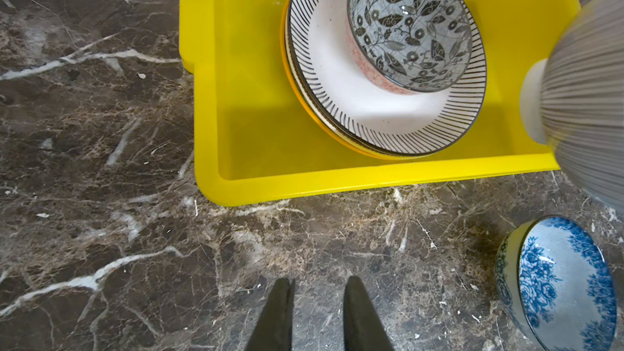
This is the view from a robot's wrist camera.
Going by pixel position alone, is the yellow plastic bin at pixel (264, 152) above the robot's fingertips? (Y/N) Y
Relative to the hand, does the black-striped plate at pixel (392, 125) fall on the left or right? right
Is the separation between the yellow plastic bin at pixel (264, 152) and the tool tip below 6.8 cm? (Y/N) N
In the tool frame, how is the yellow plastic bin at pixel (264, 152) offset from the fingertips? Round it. left: 5 cm, down: 4 cm and forward: 16 cm
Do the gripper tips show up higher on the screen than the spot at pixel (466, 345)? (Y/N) Y
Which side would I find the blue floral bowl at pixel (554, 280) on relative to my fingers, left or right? right
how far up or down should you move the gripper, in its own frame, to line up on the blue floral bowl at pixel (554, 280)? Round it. down: 17 cm
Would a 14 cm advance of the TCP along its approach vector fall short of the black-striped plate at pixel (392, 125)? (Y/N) Y
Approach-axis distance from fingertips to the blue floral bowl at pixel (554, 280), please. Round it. roughly 14 cm
